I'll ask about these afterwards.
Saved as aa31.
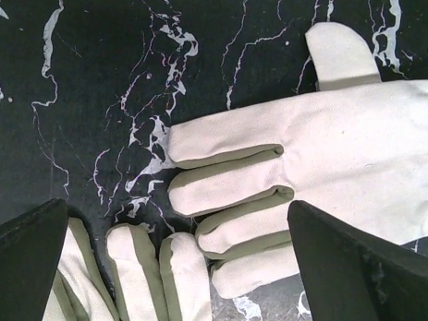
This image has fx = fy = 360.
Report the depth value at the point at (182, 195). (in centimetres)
25.5 cm
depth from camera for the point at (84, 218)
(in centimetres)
25.7 cm
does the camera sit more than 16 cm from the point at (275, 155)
yes
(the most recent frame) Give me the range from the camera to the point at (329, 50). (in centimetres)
27.3 cm
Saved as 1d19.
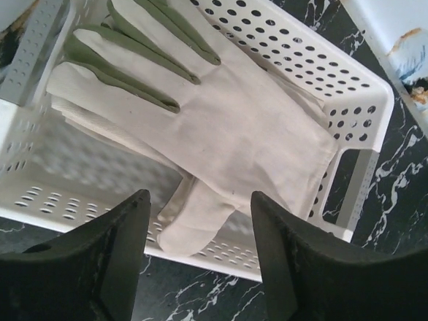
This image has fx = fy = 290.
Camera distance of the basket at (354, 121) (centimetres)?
30.2 cm
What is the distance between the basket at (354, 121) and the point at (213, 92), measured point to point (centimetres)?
15.8 cm
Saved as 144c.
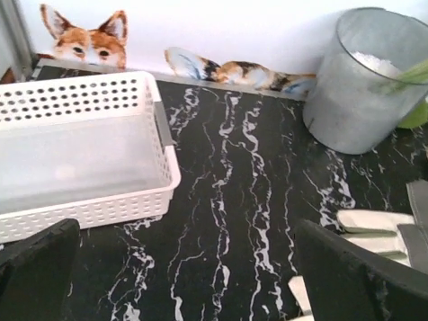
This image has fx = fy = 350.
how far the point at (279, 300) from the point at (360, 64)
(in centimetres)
32.2 cm
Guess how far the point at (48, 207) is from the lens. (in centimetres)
38.8 cm
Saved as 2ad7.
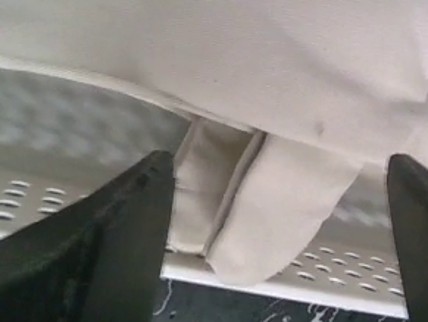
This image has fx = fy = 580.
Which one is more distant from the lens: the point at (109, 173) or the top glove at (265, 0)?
the point at (109, 173)
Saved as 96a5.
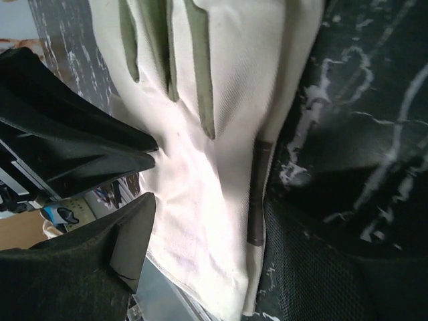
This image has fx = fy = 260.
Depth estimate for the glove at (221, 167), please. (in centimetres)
13.9 cm
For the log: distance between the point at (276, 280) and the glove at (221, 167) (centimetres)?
9.2 cm
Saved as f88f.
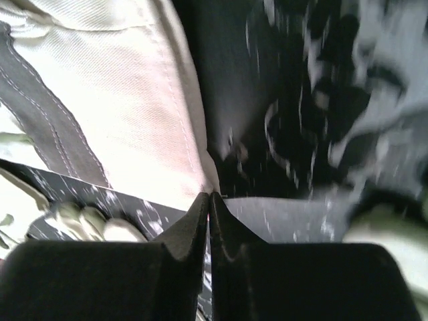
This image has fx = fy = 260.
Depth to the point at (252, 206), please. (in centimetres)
14.4 cm
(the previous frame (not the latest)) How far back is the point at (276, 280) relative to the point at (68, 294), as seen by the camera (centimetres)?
11.4 cm
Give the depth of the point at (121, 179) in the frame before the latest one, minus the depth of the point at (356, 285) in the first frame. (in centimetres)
31.2 cm
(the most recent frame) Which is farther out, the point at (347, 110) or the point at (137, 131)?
the point at (137, 131)
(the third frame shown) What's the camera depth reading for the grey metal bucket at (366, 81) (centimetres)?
49.1 cm
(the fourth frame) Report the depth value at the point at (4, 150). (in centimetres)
27.7 cm
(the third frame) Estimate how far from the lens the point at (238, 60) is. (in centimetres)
64.6 cm
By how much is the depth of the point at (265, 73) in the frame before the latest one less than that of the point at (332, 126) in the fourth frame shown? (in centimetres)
11.6 cm
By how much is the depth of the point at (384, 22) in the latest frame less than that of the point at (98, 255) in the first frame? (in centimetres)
18.7 cm
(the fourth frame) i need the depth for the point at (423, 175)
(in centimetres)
12.1 cm
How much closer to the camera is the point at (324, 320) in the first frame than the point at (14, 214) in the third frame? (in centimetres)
25.9 cm
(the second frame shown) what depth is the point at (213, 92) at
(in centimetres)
24.3 cm
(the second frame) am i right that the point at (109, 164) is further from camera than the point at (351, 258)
yes
